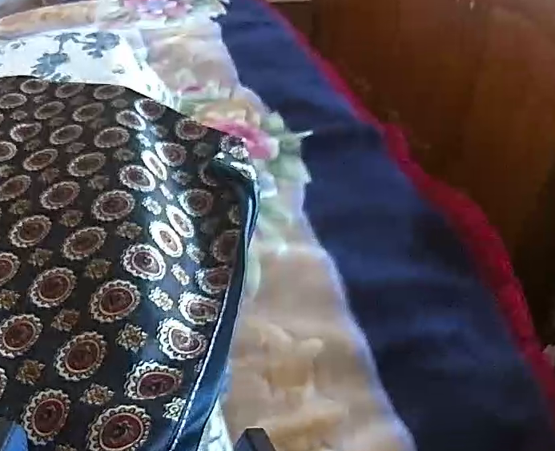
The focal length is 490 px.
range offset the spot at (520, 269) behind the spot at (323, 195): 0.474 metres
range offset the spot at (337, 159) behind the spot at (231, 183): 0.469 metres
range offset the spot at (347, 282) behind the spot at (413, 369): 0.079 metres
the spot at (299, 442) depth (from camera): 0.377 metres
dist the spot at (520, 269) to the spot at (231, 183): 1.086 metres
